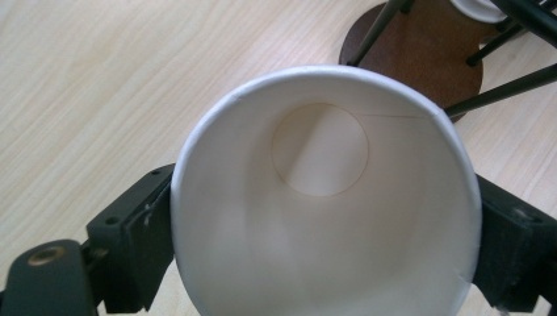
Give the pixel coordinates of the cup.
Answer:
[322, 198]

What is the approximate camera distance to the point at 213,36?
0.227m

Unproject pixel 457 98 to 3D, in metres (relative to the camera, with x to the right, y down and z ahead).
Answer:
(0.133, -0.045, 0.210)

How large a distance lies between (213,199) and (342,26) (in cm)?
19.4

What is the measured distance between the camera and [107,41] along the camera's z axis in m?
0.227

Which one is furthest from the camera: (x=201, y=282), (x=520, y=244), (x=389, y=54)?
(x=389, y=54)

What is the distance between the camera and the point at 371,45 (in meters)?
0.173

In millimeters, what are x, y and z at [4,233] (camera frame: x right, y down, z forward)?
(-204, 56, 211)

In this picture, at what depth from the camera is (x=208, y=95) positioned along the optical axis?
222 mm

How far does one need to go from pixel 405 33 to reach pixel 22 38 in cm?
30.2

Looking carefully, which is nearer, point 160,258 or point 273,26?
point 160,258

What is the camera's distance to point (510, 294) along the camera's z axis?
63mm

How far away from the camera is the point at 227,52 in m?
0.226

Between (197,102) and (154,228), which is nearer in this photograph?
(154,228)

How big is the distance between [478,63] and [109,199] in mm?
296

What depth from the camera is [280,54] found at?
0.225 meters

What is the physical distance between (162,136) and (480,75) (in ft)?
0.804

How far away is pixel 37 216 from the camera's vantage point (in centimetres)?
21.2
